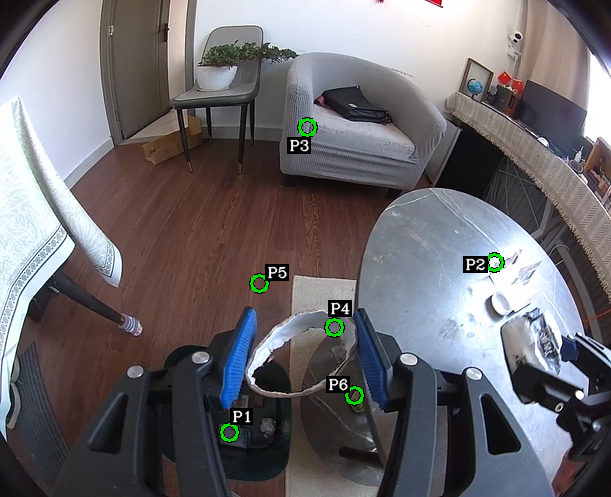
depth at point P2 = 227 mm
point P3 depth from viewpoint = 840 mm
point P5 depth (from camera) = 768 mm
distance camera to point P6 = 413 mm
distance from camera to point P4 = 124 mm
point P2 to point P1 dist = 624 mm
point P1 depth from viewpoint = 421 mm
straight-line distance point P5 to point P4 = 667 mm
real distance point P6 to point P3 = 904 mm
